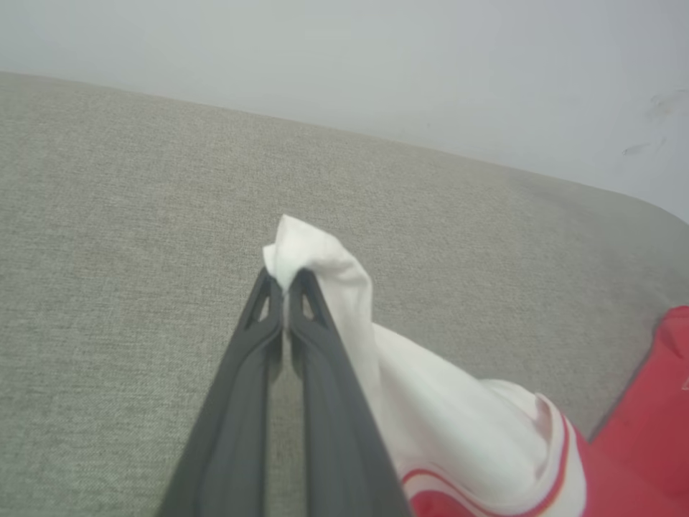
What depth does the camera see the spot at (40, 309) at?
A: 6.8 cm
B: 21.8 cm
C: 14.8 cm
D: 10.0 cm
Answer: C
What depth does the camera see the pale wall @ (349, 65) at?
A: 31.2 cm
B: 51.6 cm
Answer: B
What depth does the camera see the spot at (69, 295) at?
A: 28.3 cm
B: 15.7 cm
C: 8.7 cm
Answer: B
